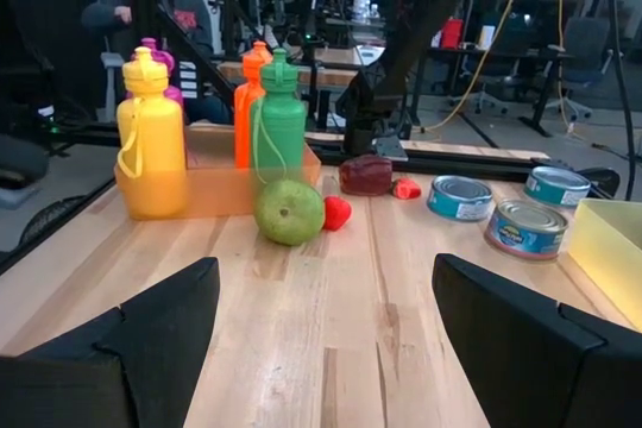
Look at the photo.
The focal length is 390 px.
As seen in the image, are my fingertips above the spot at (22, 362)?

yes

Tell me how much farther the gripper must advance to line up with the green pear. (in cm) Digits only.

29.2

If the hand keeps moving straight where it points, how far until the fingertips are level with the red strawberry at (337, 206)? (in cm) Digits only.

35.7

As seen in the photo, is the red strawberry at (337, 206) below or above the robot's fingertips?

above

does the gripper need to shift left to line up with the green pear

yes

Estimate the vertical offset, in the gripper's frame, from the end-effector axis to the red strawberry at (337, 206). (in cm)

down: 10.9

